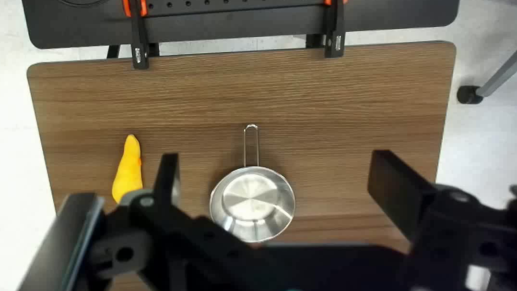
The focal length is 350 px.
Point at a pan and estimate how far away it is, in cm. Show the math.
Location: (252, 202)
Opposite edges: (229, 172), (295, 206)
Span in the image = √((295 − 229)² + (206 − 172)²) = 74 px
Real span ≈ 12.0 cm
Distance from the camera = focal length × real span ÷ span in the image = 350 × 12.0 ÷ 74 = 56.8 cm
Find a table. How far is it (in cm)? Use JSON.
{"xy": [206, 100], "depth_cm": 53.4}
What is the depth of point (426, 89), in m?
0.527
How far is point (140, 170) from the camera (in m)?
0.574
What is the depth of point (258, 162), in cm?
56.5
